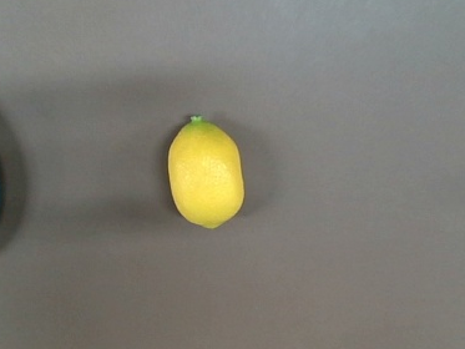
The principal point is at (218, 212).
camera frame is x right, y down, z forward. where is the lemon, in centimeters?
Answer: (-1.0, -2.8, 37.3)
